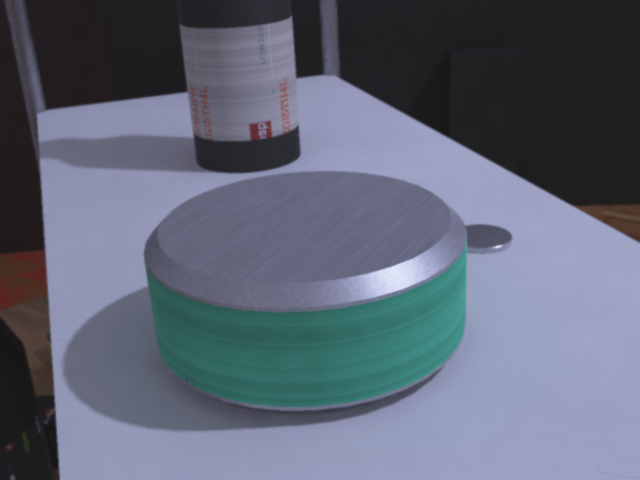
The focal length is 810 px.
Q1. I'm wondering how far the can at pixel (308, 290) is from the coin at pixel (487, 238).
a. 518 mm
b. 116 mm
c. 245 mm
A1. b.

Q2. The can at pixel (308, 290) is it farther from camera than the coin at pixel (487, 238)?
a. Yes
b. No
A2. b.

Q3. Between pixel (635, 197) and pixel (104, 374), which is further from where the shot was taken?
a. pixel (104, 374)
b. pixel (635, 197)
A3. b.

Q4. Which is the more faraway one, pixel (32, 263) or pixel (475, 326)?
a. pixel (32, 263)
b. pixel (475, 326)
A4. a.

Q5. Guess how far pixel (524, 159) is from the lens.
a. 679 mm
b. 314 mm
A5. a.

